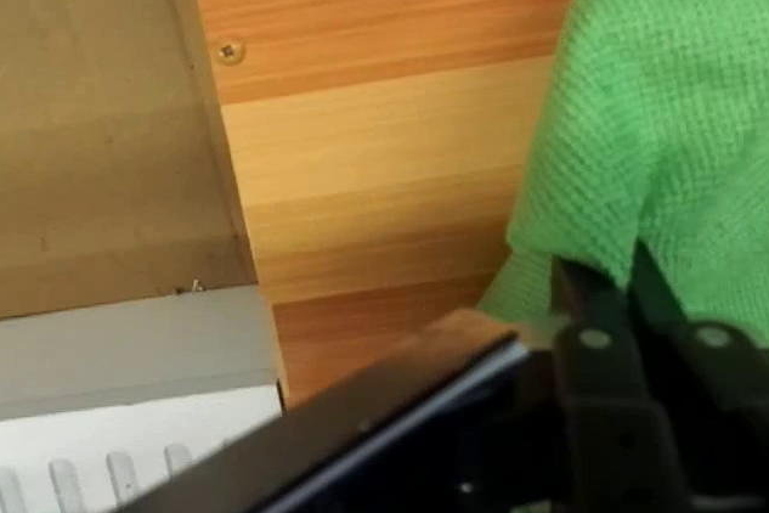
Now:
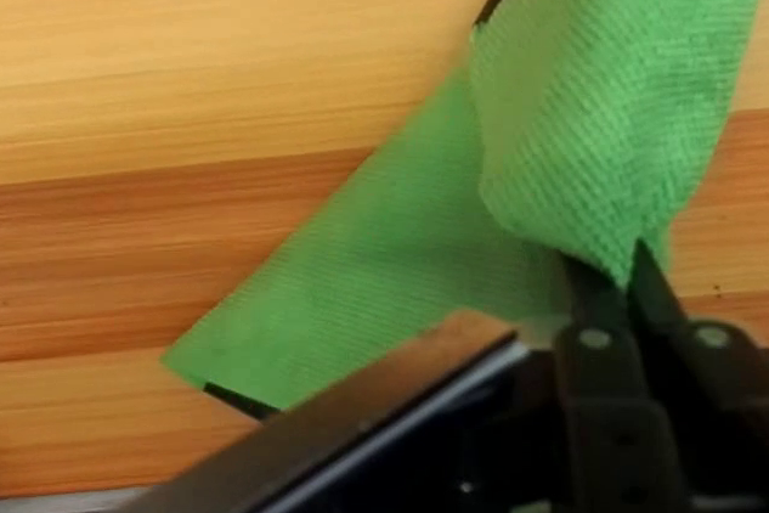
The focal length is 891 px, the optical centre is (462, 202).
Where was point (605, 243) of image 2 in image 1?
moved
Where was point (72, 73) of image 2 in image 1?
[481, 164]
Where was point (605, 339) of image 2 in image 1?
on the gripper
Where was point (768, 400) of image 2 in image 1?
on the gripper
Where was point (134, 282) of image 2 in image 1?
hidden
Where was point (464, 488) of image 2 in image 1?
on the gripper
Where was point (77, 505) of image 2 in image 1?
out of view
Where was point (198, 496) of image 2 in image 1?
on the gripper
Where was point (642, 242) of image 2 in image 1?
on the gripper
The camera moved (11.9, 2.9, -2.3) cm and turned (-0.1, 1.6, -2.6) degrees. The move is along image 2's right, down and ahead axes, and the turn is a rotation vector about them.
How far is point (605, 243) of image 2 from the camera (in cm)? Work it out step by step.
Same point in image 1: it moved, so can't triangulate
Depth by eye ≈ 15.7 cm
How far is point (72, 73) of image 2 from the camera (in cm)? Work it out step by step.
Same point in image 1: (481, 164)
Lens distortion: small
Corrected for the turn = (481, 164) rotated by (0.1, -1.6, 2.6) degrees = (458, 163)
Shift in x = 458 - 72 = 386 px
Pixels from centre = 458 - 462 = -4 px
Depth = (focal length · move right - pixels from centre · move ahead) / shift = (891 · 11.9 - (-4) · (-2.3)) / 386 = (10602.9 - 9.2) / 386 = 10593.7 / 386 = 27.4 cm
